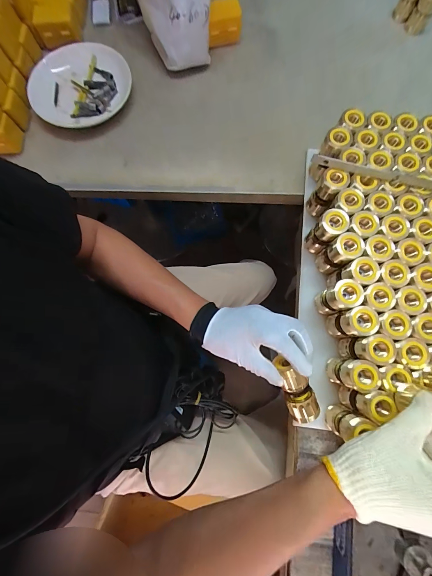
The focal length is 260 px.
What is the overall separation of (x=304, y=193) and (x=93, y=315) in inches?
17.34

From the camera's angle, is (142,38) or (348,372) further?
(142,38)

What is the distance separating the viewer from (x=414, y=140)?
1.354 ft

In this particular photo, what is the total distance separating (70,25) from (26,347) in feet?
2.043

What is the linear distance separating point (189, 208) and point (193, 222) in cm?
6.5

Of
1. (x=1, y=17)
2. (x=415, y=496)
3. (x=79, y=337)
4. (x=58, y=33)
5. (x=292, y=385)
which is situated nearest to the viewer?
(x=415, y=496)

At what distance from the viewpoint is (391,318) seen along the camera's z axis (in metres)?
0.363

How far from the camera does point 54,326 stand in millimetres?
406

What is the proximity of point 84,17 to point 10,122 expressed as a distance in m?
0.305

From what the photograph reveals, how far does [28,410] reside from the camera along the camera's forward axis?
381 mm

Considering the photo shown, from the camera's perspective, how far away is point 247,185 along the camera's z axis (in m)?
0.500

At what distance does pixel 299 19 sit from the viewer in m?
0.695

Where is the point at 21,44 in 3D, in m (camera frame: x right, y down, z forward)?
(-0.381, -0.477, 0.512)

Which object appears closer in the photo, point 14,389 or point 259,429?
point 14,389

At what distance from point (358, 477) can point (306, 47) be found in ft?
3.408

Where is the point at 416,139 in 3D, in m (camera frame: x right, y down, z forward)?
(0.315, -0.233, 0.411)

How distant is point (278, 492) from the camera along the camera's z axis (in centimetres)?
28.3

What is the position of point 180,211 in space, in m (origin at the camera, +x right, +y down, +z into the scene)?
(-0.159, -0.342, 1.171)

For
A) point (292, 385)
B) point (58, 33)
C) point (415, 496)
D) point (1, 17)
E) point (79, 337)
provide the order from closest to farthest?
point (415, 496), point (292, 385), point (79, 337), point (1, 17), point (58, 33)

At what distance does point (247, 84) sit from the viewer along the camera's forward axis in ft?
2.393

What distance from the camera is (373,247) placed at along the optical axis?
1.265 feet

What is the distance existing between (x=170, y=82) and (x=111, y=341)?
0.552 metres

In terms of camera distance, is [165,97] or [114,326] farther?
[165,97]
